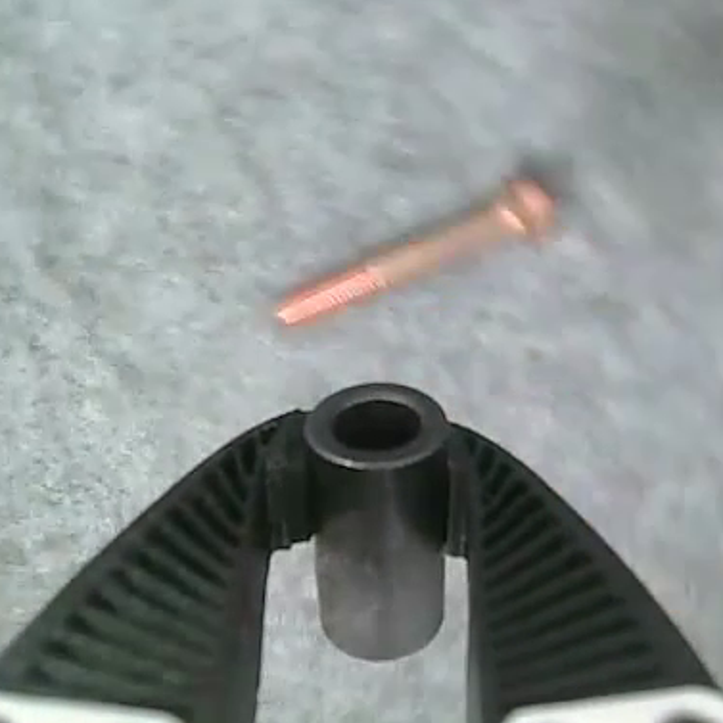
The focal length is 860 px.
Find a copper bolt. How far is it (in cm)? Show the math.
Location: (520, 211)
Opposite edges: (291, 325), (549, 196)
Size in pixels = sqrt((549 - 291)^2 + (325 - 196)^2) = 288 px
Actual size ≈ 7.6 cm
Depth = focal length * actual size / size in pixels = 860 * 7.6 / 288 = 22.7 cm
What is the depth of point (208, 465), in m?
0.115
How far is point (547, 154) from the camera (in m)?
0.217
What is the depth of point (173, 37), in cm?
20.9
